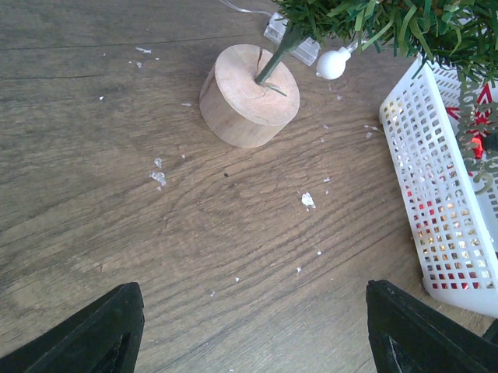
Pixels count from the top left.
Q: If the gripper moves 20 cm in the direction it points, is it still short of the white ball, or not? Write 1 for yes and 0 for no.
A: 0
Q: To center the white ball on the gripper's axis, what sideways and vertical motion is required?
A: right: 4.3 cm and up: 6.3 cm
